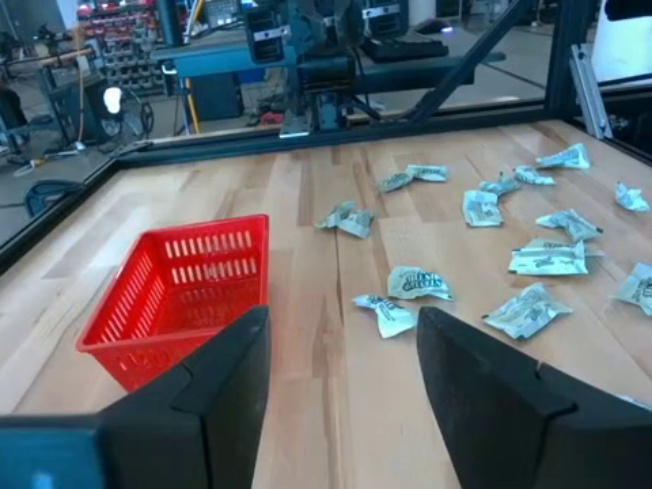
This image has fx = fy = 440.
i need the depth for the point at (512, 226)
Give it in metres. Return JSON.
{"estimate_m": 0.343}
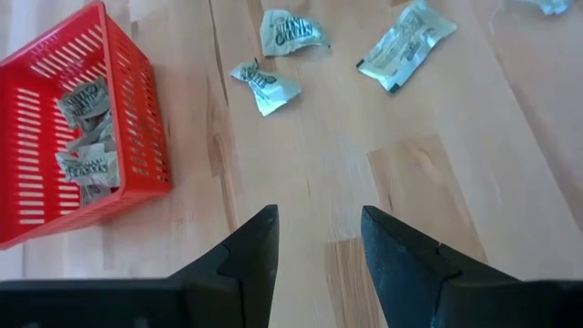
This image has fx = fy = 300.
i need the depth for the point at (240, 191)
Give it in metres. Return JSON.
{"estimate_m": 0.206}
